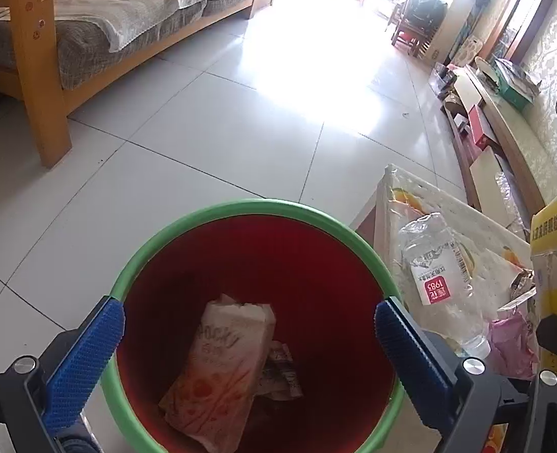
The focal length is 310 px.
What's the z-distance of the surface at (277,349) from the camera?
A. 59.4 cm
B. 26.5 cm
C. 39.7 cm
C
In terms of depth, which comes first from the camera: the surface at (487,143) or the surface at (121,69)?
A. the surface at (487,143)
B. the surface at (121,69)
B
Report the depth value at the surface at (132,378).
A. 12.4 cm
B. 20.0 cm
B
